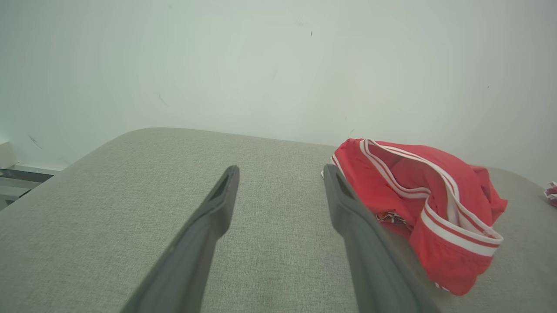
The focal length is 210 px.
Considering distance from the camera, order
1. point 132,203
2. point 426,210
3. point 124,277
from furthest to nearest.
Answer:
point 132,203
point 426,210
point 124,277

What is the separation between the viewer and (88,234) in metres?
0.218

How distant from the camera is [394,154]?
0.246 metres

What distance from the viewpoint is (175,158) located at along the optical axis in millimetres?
363

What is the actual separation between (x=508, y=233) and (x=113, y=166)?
62.3cm

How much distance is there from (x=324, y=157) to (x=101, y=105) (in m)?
0.692

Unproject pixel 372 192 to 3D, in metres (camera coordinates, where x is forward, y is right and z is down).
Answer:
(0.259, 0.115, 0.033)

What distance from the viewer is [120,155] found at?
0.365 meters

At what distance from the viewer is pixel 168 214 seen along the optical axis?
0.253 metres

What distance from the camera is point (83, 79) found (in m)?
0.588

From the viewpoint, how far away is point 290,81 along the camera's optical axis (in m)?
0.605

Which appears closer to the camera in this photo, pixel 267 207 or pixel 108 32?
pixel 267 207

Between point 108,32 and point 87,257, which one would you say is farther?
point 108,32

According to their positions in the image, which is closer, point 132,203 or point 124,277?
point 124,277

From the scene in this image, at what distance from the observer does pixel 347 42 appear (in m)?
0.564

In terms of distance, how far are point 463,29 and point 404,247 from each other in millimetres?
671

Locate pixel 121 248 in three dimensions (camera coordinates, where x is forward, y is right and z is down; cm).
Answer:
(20.9, -16.3, 8.6)

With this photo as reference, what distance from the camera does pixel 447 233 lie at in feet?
0.611

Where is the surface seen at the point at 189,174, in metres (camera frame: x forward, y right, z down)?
(0.324, -0.140, 0.013)

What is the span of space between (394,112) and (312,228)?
560 mm

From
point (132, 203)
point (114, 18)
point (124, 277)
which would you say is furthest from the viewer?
point (114, 18)

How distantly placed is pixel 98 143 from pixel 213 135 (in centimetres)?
49.1

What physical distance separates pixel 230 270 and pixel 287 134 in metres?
0.517
